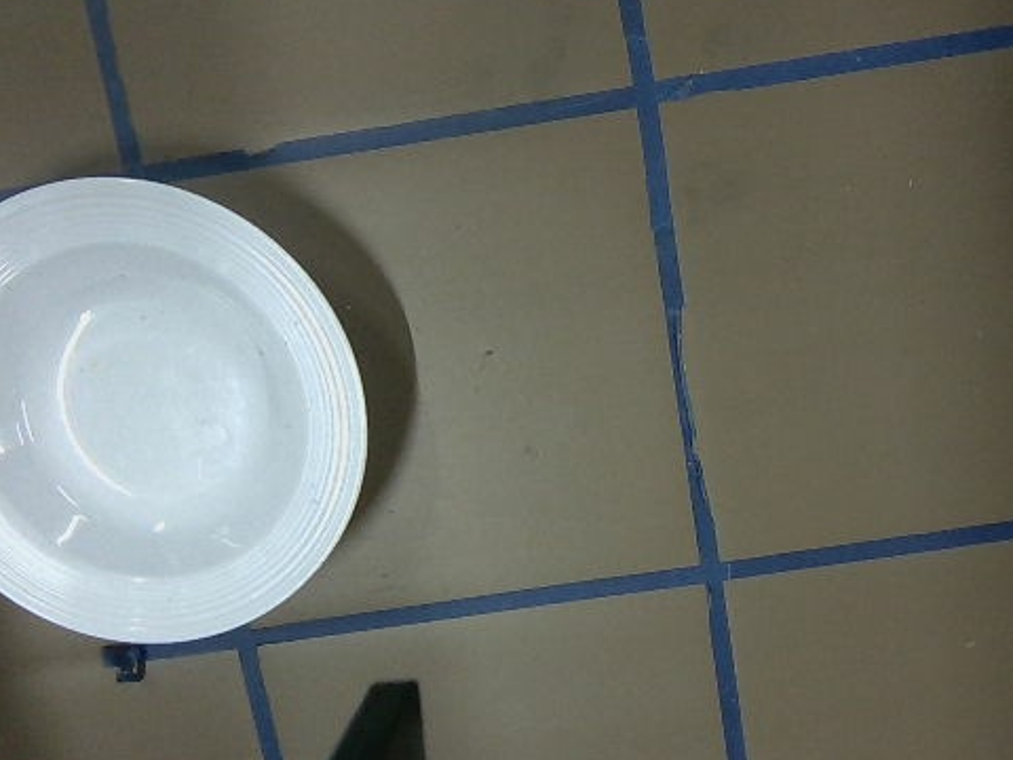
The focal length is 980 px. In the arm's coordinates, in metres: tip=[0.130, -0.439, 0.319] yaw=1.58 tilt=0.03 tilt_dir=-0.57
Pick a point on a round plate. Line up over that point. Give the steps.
Round plate: pixel (165, 402)
Where the gripper would land: (680, 381)
Error right in the picture ≈ -0.251 m
Error up in the picture ≈ -0.005 m
Picture right, in the arm's axes = (cos(yaw), sin(yaw)) = (cos(1.58), sin(1.58)) = (-0.009, 1.000)
Picture up, in the arm's axes = (-sin(yaw), cos(yaw)) = (-1.000, -0.009)
Move = error right × picture right + error up × picture up = -0.251 × (-0.009, 1.000) + (-0.005) × (-1.000, -0.009) = (0.007, -0.251) m
Target = tip + move = (0.130, -0.439) + (0.007, -0.251) = (0.137, -0.690) m
Distance to move = √(0.007² + (-0.251)²) = 0.251 m
Lined up before the move (within 0.02 m)? 0.251 ≥ 0.02, so no
